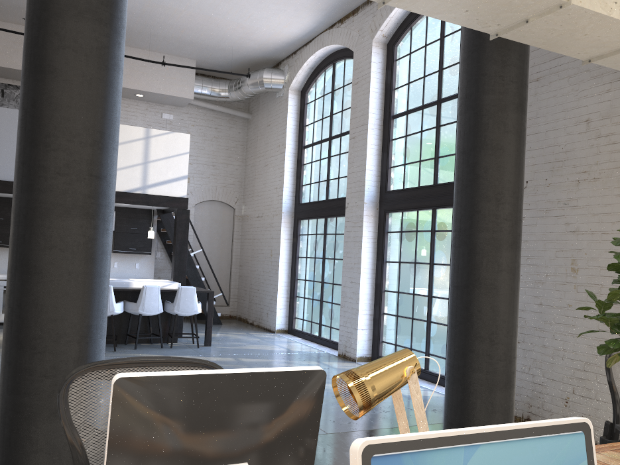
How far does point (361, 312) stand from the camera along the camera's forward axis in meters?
8.56

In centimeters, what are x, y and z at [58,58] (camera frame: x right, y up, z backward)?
(-131, 91, -307)

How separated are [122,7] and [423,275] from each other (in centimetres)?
544

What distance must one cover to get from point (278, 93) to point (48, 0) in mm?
8918

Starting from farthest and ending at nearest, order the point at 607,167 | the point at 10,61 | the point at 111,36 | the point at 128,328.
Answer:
the point at 10,61, the point at 128,328, the point at 607,167, the point at 111,36

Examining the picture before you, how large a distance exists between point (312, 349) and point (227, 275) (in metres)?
4.34

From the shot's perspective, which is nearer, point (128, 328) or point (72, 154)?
point (72, 154)

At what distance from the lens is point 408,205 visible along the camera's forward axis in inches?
317

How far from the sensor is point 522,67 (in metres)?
4.50

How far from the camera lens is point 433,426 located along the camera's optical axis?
17.5ft

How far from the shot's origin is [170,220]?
1172 cm

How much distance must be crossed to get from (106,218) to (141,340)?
635cm

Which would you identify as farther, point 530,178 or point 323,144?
point 323,144

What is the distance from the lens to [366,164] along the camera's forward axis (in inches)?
340

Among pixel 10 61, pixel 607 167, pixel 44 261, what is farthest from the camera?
pixel 10 61

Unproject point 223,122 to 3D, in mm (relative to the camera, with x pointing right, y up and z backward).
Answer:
(-1952, 2480, -13238)

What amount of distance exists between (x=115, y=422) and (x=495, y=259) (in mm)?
3664

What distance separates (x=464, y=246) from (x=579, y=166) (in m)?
1.64

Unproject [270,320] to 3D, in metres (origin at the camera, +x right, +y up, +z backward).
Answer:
(-0.78, -1.72, -11.50)

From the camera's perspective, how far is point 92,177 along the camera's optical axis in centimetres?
314

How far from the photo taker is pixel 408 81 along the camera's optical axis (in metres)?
8.35

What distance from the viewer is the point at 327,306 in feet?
33.1

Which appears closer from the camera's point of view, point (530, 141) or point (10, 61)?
point (530, 141)
